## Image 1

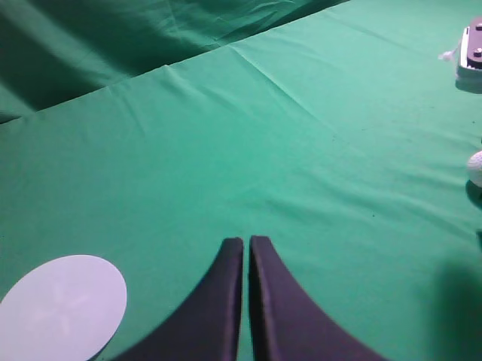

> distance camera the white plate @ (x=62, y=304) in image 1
35.6 centimetres.
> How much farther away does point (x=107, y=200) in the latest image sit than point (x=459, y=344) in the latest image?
16.8 centimetres.
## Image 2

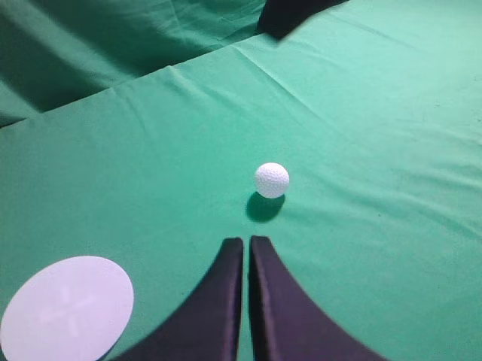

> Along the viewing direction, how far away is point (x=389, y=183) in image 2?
42.0 centimetres.
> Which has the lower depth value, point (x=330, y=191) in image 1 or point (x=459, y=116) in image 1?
Point (x=330, y=191) in image 1.
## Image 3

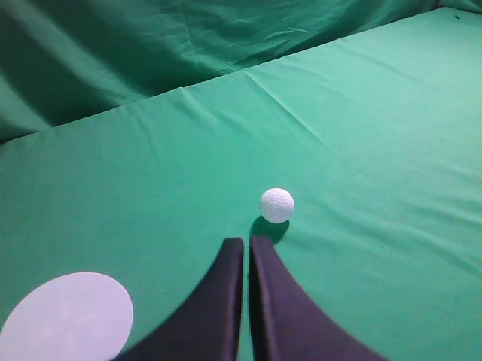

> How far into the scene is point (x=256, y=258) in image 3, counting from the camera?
10.0 centimetres.
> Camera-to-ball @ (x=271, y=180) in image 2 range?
40.3 centimetres.
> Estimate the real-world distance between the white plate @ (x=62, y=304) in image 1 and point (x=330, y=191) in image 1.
29.8 centimetres.
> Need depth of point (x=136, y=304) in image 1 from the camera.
35.4 centimetres.
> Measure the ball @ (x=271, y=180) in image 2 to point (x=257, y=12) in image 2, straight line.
49.5 centimetres.
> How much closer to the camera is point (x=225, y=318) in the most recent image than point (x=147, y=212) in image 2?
36.8 centimetres.
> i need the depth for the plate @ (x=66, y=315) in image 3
36.3 centimetres.
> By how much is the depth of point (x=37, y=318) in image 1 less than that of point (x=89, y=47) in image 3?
29.4 centimetres.
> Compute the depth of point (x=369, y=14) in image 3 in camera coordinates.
84.9 centimetres.
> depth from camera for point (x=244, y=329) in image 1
32.4 centimetres.
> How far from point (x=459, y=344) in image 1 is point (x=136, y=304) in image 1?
27.8 centimetres.
